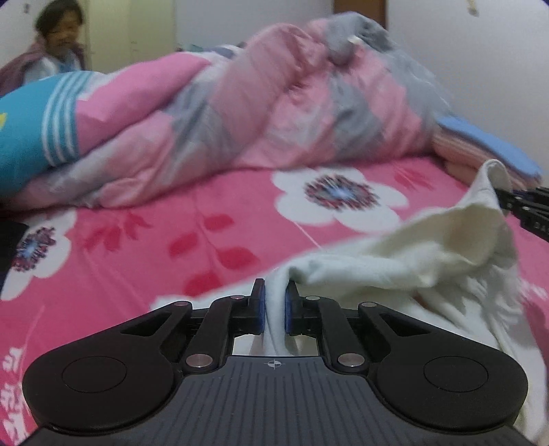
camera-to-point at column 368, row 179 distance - 49.8 centimeters.
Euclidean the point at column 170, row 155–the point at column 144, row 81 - 19.5 centimeters.
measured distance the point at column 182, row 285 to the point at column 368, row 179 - 40.5 centimeters.
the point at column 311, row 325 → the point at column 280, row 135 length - 46.6 centimeters.
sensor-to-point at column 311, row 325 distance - 9.6 centimeters.
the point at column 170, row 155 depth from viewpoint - 41.0 centimeters.
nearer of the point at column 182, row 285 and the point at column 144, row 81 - The point at column 182, row 285.
